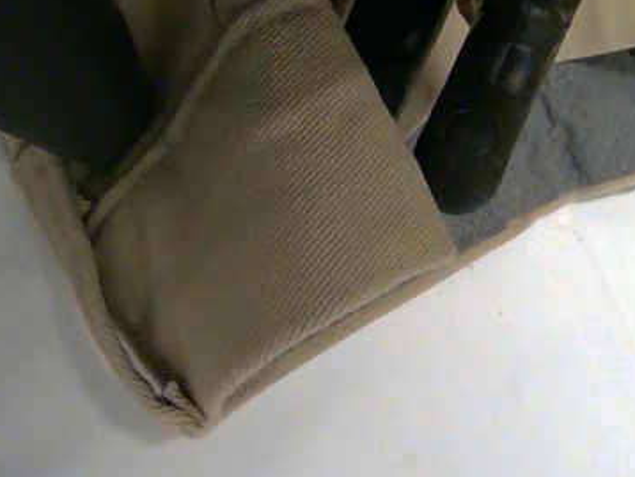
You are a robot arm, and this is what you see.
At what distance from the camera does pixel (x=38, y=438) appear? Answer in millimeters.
~125 millimeters
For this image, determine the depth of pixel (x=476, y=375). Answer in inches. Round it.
~7 inches
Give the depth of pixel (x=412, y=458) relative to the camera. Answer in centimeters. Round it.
~17 centimeters
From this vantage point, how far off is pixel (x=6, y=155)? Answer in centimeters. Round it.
~13 centimeters
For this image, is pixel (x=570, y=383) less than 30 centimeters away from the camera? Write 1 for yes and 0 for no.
1
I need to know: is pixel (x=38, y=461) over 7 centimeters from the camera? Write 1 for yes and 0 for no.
1
